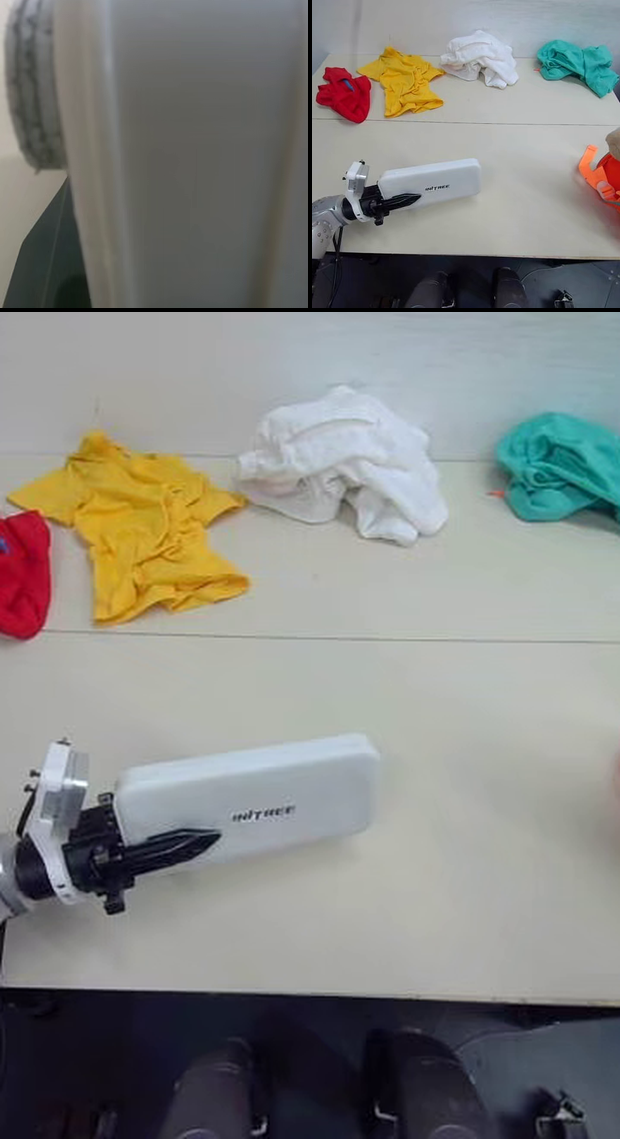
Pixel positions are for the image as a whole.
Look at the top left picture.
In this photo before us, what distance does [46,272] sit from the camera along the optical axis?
0.193 ft

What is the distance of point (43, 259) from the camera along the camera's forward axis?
6.0 cm

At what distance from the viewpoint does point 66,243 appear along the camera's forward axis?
63 millimetres

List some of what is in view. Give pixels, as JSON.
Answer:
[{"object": "white box", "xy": [215, 143]}]

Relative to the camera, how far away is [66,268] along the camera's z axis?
0.194 feet

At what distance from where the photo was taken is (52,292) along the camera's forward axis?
5.7 centimetres

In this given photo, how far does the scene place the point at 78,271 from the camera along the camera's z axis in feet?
0.193
